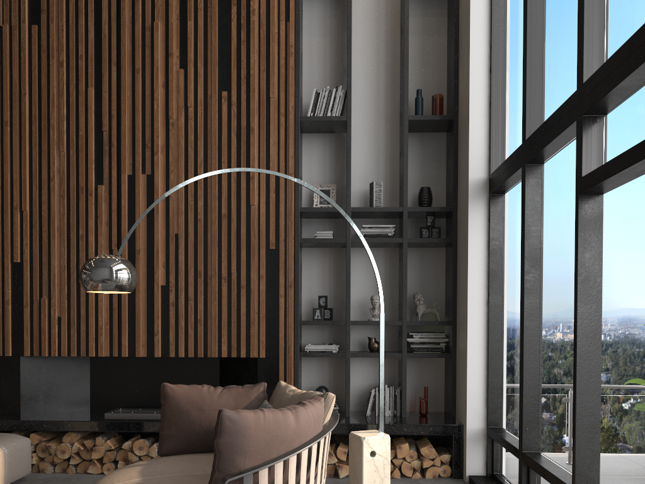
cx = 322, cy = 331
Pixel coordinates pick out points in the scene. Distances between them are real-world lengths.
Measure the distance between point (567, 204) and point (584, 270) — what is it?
1.89ft

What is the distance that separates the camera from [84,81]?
4.88 metres

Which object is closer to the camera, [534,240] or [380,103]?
[534,240]

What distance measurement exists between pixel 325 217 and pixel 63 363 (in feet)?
9.32

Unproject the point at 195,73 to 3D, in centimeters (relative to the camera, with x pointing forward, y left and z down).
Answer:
(484, 112, -227)

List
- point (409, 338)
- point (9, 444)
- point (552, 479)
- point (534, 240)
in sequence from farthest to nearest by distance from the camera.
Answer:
point (409, 338) > point (9, 444) > point (534, 240) > point (552, 479)

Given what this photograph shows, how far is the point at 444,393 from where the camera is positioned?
5.30m

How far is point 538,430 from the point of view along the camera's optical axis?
3.64 metres

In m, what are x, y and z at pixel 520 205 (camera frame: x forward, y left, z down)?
(4.03, -1.45, -0.93)

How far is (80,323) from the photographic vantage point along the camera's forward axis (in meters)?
4.91

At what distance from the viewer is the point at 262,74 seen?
480 cm

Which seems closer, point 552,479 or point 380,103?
point 552,479

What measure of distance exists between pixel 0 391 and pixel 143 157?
246 cm

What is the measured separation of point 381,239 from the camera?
195 inches

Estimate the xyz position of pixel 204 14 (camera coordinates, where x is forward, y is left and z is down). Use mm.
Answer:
(4832, 1035, -2777)

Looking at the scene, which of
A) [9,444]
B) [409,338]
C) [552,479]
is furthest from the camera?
[409,338]

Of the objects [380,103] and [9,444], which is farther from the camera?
[380,103]

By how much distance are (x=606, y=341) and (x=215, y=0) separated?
21.2 meters

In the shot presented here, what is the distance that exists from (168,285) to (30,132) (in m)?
1.84

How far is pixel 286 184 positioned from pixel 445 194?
1.55 m

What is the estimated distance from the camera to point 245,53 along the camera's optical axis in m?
4.81

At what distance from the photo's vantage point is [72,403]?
17.3 ft

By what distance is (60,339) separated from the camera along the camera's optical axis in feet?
16.2
